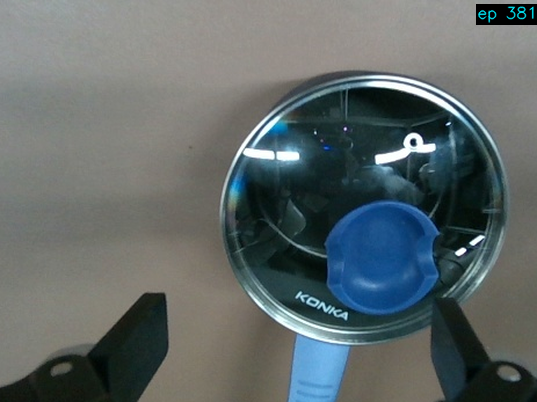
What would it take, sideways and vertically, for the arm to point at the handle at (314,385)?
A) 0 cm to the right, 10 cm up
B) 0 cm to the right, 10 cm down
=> B
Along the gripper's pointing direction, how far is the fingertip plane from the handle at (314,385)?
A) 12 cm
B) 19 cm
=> A
